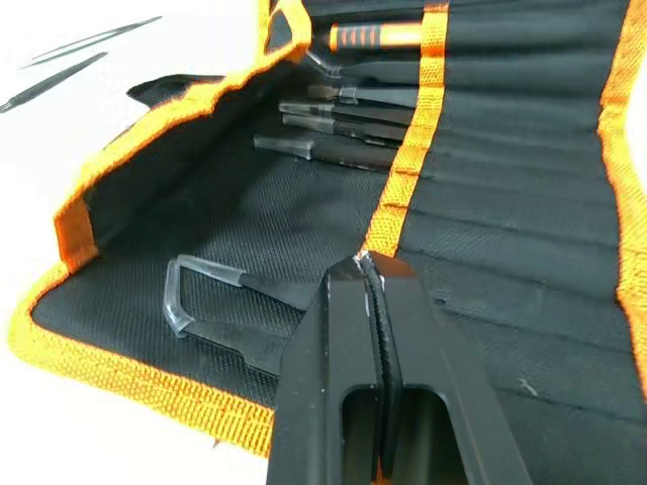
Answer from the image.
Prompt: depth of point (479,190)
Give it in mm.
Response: About 126 millimetres.

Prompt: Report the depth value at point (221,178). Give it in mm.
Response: About 145 millimetres.

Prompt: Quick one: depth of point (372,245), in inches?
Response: About 4.6 inches.

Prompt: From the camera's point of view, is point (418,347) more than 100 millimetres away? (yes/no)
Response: No.

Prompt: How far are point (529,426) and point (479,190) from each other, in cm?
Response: About 7.0 centimetres.

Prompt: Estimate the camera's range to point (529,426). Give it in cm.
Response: About 8.1 centimetres.

